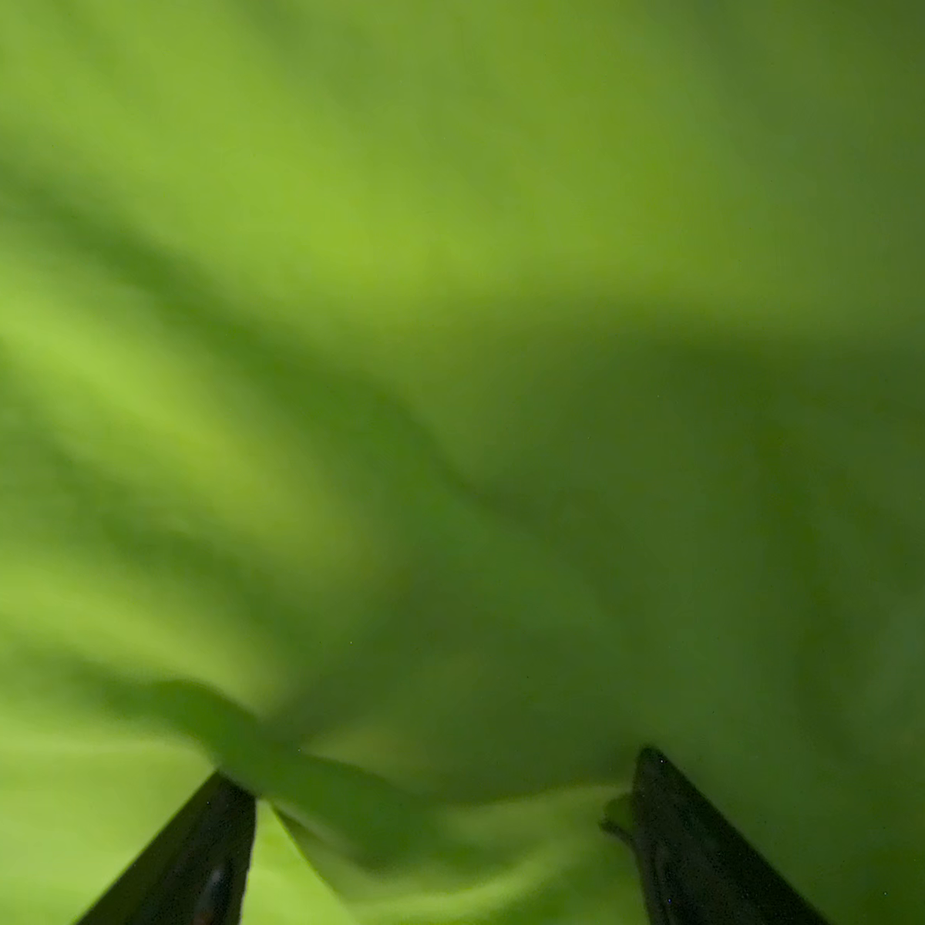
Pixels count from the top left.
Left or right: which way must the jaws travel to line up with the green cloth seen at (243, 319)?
Left, as far as I can tell.
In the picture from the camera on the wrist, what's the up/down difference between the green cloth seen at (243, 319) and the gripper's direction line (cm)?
Nudge it 7.3 centimeters up.
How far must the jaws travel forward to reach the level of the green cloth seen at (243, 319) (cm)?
About 1.6 centimeters.
